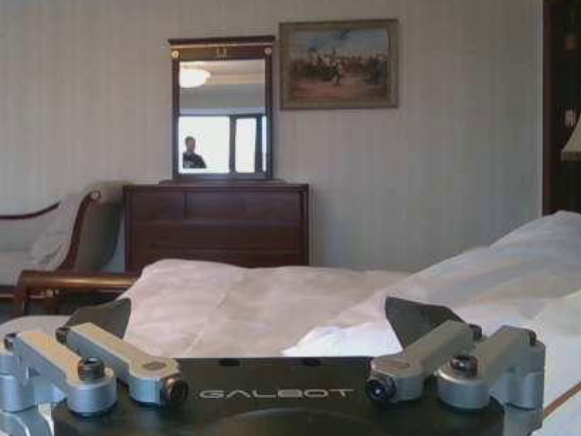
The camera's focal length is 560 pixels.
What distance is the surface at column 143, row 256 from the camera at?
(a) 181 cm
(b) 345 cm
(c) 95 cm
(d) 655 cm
(b)
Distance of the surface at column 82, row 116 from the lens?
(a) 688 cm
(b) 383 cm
(b)
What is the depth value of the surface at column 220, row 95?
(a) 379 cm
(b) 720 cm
(a)
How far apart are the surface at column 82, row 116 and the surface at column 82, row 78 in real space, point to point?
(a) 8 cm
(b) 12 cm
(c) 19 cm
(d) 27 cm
(d)
